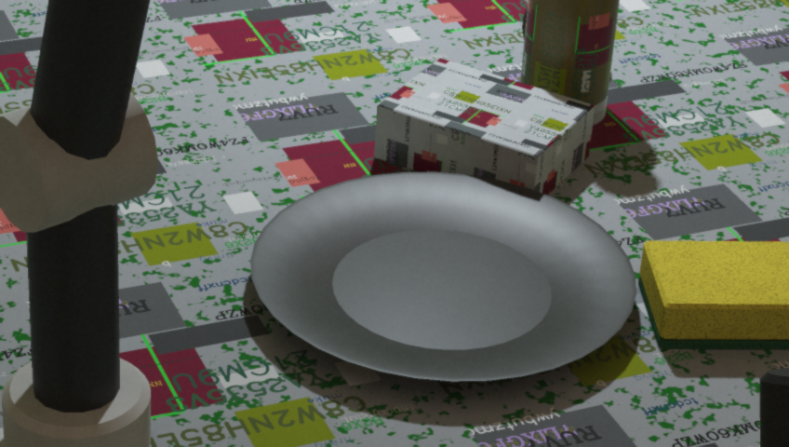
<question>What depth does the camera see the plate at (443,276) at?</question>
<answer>1164 millimetres</answer>
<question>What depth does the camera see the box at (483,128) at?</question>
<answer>1247 millimetres</answer>
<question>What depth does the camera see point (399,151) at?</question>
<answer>1272 millimetres</answer>
